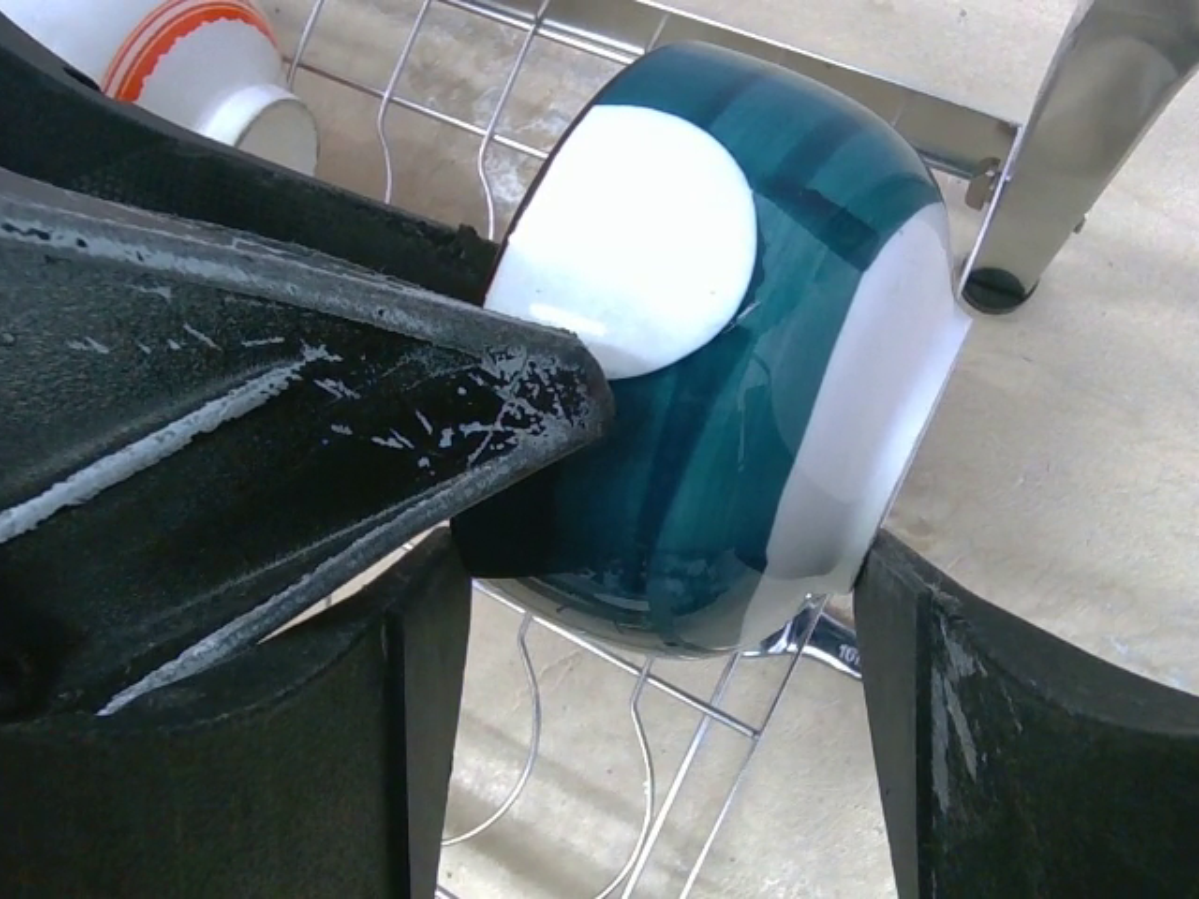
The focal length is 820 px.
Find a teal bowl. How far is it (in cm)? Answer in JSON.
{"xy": [725, 242], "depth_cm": 10.8}
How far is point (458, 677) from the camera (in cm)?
13.4
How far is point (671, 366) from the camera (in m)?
0.11
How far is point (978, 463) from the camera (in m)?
0.26
